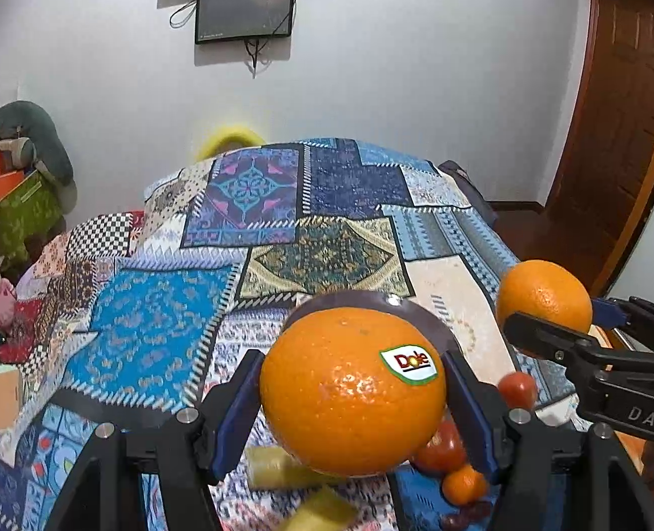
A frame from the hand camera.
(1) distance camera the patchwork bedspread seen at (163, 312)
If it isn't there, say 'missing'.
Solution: Roughly 0.362 m
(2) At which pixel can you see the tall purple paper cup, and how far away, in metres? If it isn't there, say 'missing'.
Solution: missing
